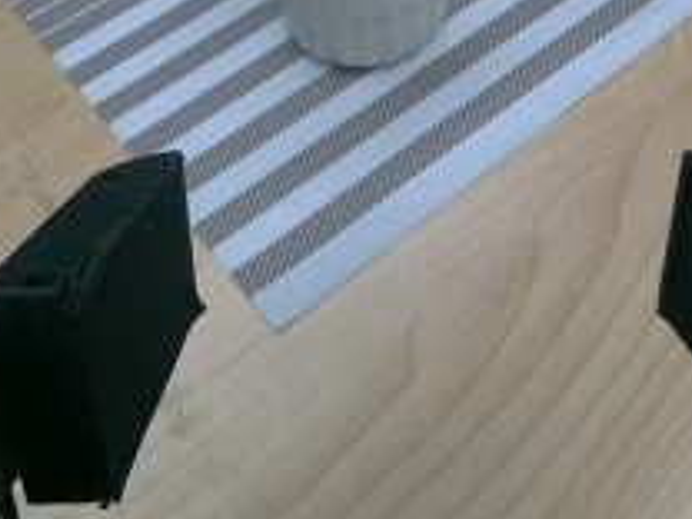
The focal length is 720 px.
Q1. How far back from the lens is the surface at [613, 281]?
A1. Roughly 217 millimeters from the viewpoint.

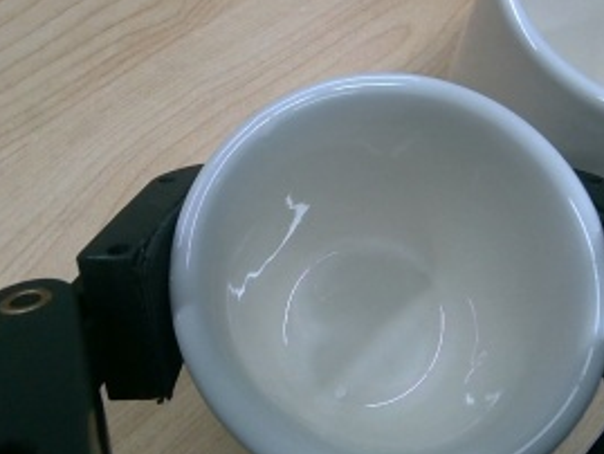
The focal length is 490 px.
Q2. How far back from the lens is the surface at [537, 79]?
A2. Roughly 84 millimeters from the viewpoint.

